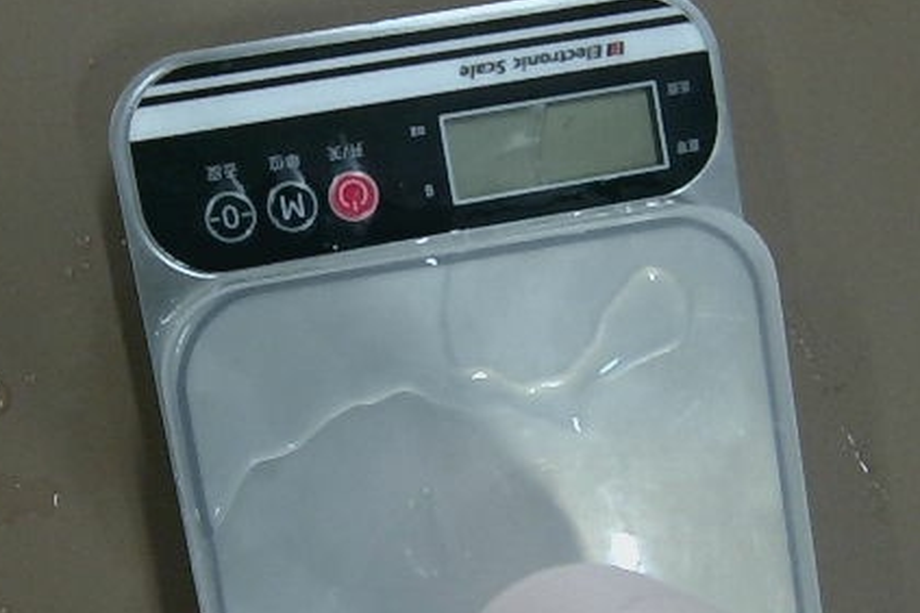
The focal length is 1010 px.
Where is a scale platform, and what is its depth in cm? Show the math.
Position in the image: (460, 301)
Endpoints: (173, 460), (783, 341)
Span in pixels = √((783 − 173)² + (460 − 341)²) = 621 px
Physical span ≈ 14.3 cm
Depth = focal length × physical span / span in pixels = 1010 × 14.3 / 621 = 23.3 cm
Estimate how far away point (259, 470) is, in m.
0.22
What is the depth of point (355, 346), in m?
0.22
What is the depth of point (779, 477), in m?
0.24
